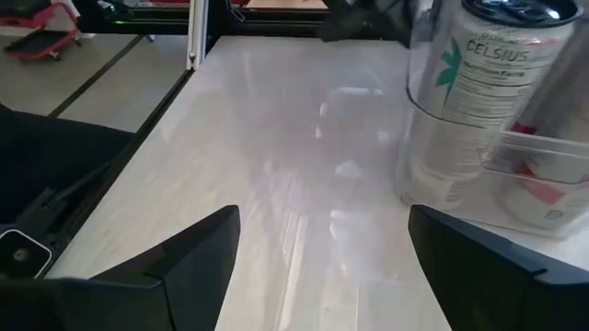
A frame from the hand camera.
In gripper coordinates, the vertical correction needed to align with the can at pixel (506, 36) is 6.5 centimetres up.
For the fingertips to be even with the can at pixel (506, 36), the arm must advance 6.8 centimetres.
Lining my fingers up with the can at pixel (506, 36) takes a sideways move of 9.4 centimetres right.
